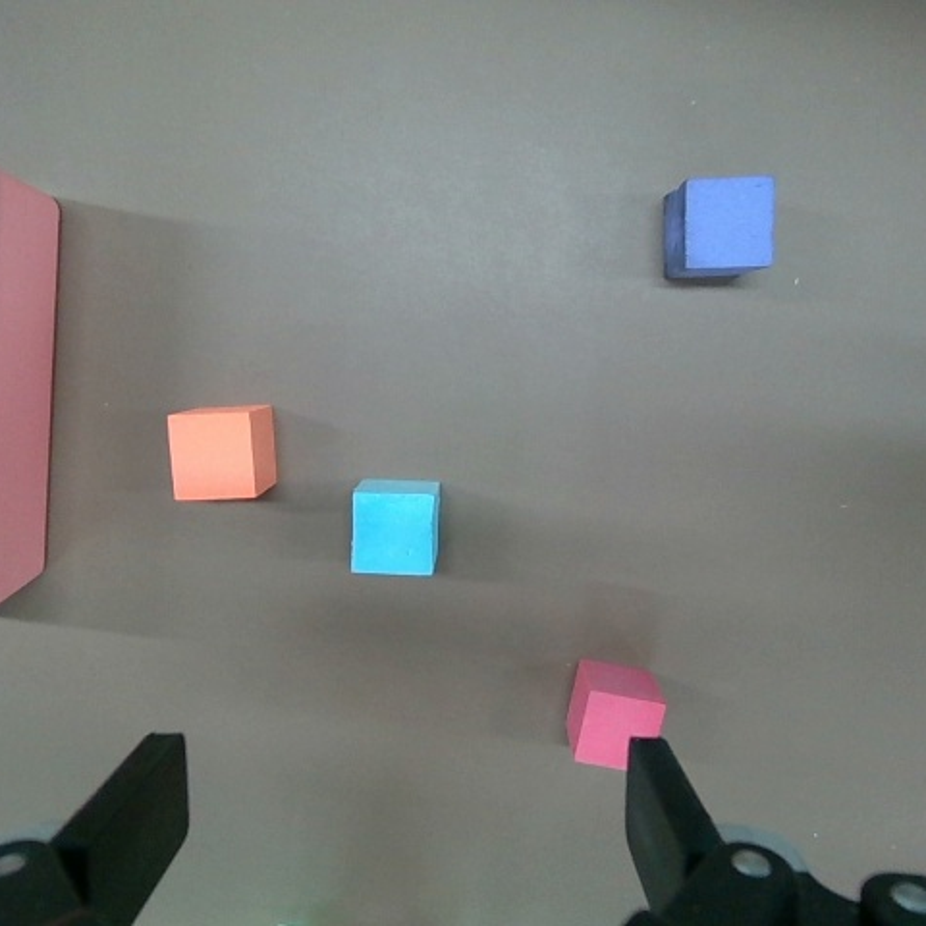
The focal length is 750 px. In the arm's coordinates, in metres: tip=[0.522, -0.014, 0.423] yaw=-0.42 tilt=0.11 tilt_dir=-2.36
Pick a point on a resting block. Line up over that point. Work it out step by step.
Resting block: pixel (718, 217)
Where the gripper would land: (465, 448)
Offset right in the image ≈ 0.174 m
Offset up in the image ≈ 0.163 m
Image right, in the arm's axes = (cos(yaw), sin(yaw)) = (cos(-0.42), sin(-0.42)) = (0.913, -0.408)
Image up, in the arm's axes = (-sin(yaw), cos(yaw)) = (0.408, 0.913)
Move = offset right · image right + offset up · image up = 0.174 · (0.913, -0.408) + 0.163 · (0.408, 0.913) = (0.225, 0.078) m
New position = tip + move = (0.522, -0.014) + (0.225, 0.078) = (0.747, 0.064) m
Length of the move = √(0.225² + 0.078²) = 0.238 m
Lined up already (within 0.02 m)? 0.238 ≥ 0.02, so no
